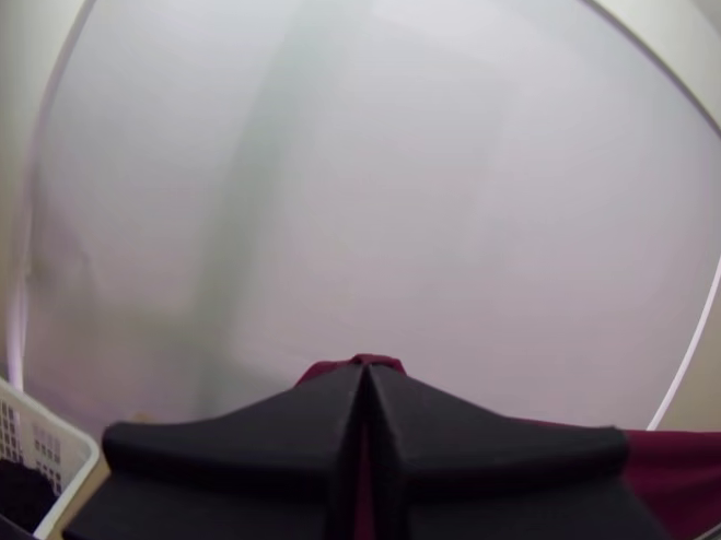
Along the camera's viewing axis, pixel [558, 105] is 69.6 cm out.
Pixel [95, 163] sits 60.5 cm from the camera.
From where the picture was taken, pixel [388, 183] is about 69.5 cm away.
In this image, the depth of pixel [508, 50] is roughly 66.2 cm.
The distance from pixel [558, 105] to pixel [508, 50] is 16.4 cm.
Measured from the camera, pixel [456, 222] is 72.4 cm away.
